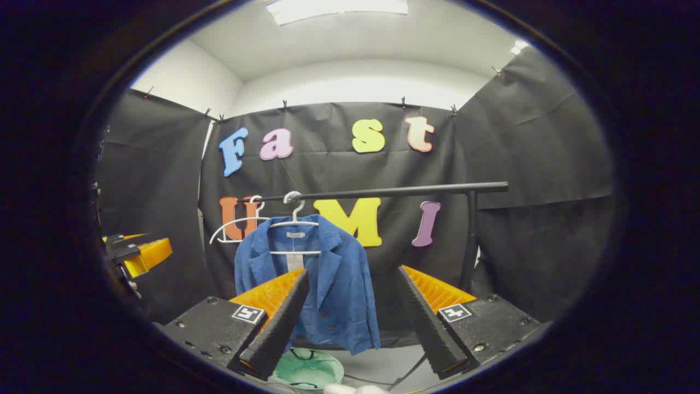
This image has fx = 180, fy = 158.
- Guess how far the blue jacket at 322,284 is from the lens. A rough figure will do. Spell it out.
- Forty-two centimetres.
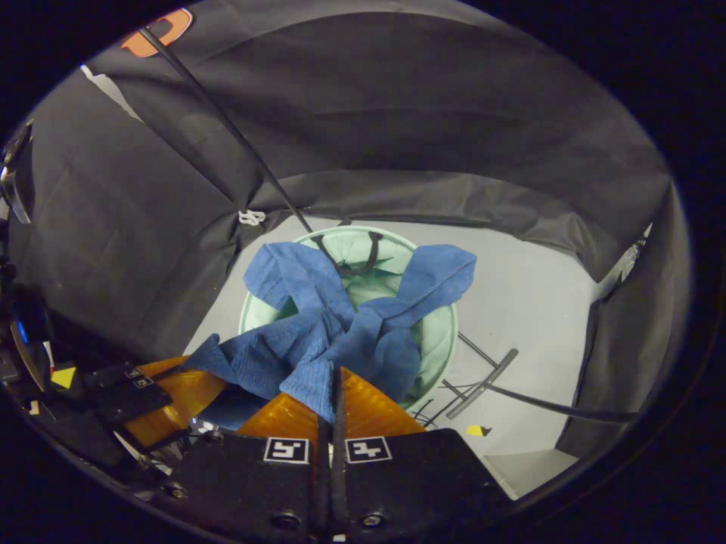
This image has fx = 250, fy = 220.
- Guess how far the spot at 187,248 is from the lens. A rough figure will do. Spell it out.
- Eighty-nine centimetres.
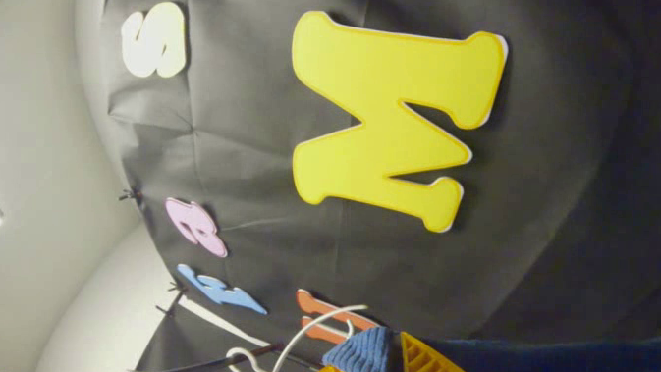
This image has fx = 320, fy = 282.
- Guess how far the spot at 114,194 is from the lens. A rough figure will do. Spell it out.
- One hundred eighty-six centimetres.
